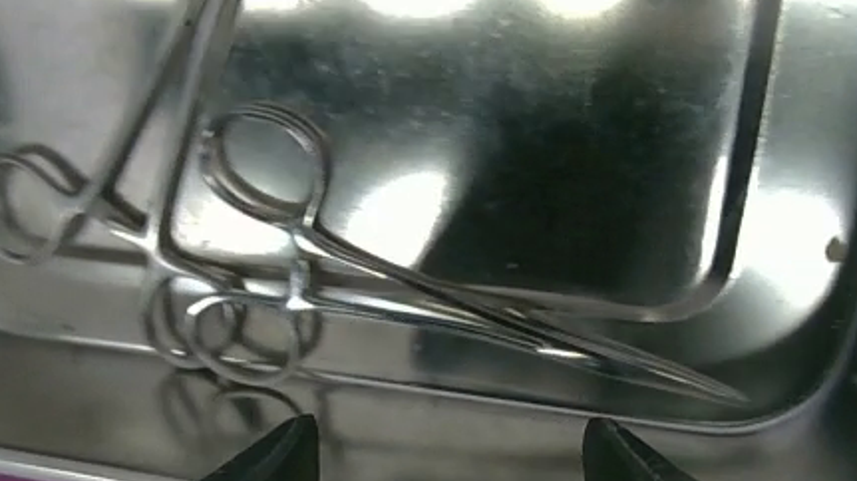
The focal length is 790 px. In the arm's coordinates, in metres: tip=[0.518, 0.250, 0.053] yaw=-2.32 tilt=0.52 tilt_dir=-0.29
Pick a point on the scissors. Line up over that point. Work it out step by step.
Scissors: pixel (502, 322)
Spot straight below the gripper: (486, 364)
Error right in the image ≈ 0.003 m
Error up in the image ≈ 0.011 m
Image right, in the arm's axes = (cos(yaw), sin(yaw)) = (cos(-2.32), sin(-2.32)) = (-0.681, -0.732)
Image up, in the arm's axes = (-sin(yaw), cos(yaw)) = (0.732, -0.681)
Move = error right × image right + error up × image up = 0.003 × (-0.681, -0.732) + 0.011 × (0.732, -0.681) = (0.006, -0.010) m
New position = tip + move = (0.518, 0.250) + (0.006, -0.010) = (0.524, 0.240) m
Distance to move = √(0.006² + (-0.010)²) = 0.012 m
Lined up to begin with (within 0.02 m)? 0.012 < 0.02, so yes
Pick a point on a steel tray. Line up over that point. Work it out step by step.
Steel tray: pixel (726, 108)
Spot straight below the gripper: (486, 364)
Error right in the image ≈ 0.045 m
Error up in the image ≈ 0.058 m
Image right, in the arm's axes = (cos(yaw), sin(yaw)) = (cos(-2.32), sin(-2.32)) = (-0.681, -0.732)
Image up, in the arm's axes = (-sin(yaw), cos(yaw)) = (0.732, -0.681)
Move = error right × image right + error up × image up = 0.045 × (-0.681, -0.732) + 0.058 × (0.732, -0.681) = (0.012, -0.072) m
New position = tip + move = (0.518, 0.250) + (0.012, -0.072) = (0.530, 0.178) m
Distance to move = √(0.012² + (-0.072)²) = 0.073 m
Lined up to begin with (within 0.02 m)? 0.073 ≥ 0.02, so no
